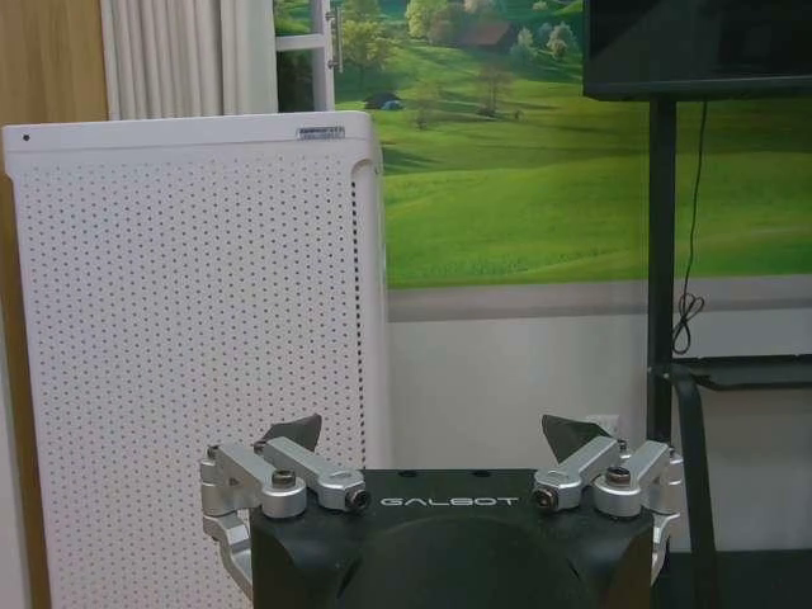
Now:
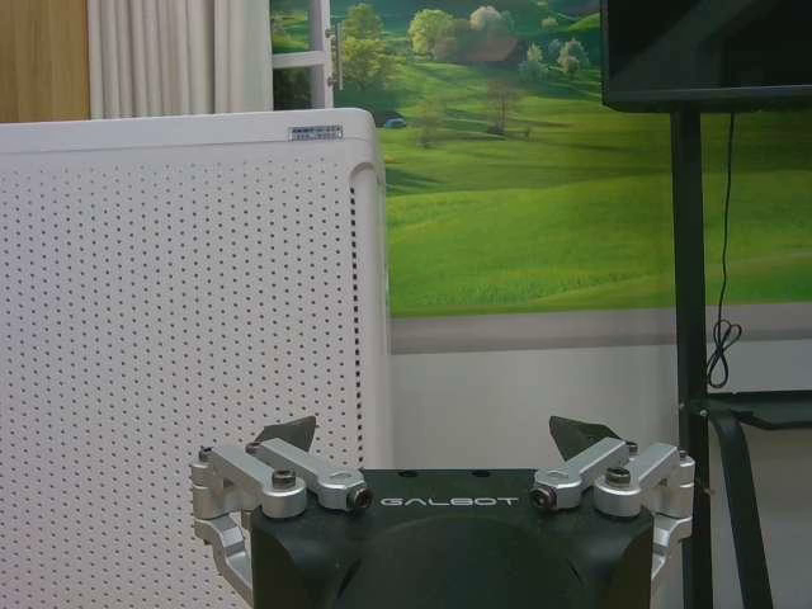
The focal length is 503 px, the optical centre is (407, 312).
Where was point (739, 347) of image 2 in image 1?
[701, 316]
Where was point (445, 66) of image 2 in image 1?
[440, 49]
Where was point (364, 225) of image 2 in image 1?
[364, 215]
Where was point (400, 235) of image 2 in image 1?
[397, 211]
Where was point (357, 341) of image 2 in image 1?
[358, 316]
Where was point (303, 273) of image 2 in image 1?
[312, 257]
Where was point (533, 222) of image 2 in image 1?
[521, 200]
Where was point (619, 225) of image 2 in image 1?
[601, 203]
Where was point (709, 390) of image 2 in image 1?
[674, 355]
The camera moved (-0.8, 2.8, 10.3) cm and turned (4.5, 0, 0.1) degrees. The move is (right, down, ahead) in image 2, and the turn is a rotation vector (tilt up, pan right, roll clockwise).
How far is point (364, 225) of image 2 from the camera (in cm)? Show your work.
In image 1: (364, 215)
Lens distortion: small
With the camera's turn undone = (364, 215) rotated by (-4.5, 0, -0.1) degrees = (364, 256)
Shift in y = 256 - 225 = 31 px
Pixels from centre = 256 - 312 = -56 px
Depth = (focal length * move down - pixels from centre * move ahead) / shift = (503 * 2.8 - (-56) * 10.3) / 31 = (1408.4 - (-576.8)) / 31 = 1985.2 / 31 = 64.0 cm
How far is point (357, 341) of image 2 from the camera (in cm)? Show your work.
In image 1: (358, 316)
Lens distortion: small
With the camera's turn undone = (358, 316) rotated by (-4.5, 0, -0.1) degrees = (358, 356)
Shift in y = 356 - 341 = 15 px
Pixels from centre = 356 - 312 = 44 px
Depth = (focal length * move down - pixels from centre * move ahead) / shift = (503 * 2.8 - 44 * 10.3) / 15 = (1408.4 - 453.2) / 15 = 955.2 / 15 = 63.7 cm
